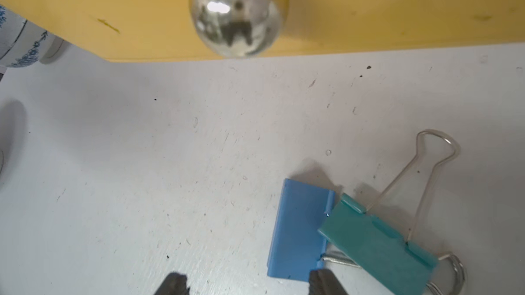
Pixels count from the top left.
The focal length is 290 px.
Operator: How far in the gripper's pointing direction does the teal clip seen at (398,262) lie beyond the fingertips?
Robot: 32 millimeters
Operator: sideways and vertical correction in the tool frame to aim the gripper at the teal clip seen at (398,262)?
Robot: right: 78 millimeters, then down: 33 millimeters
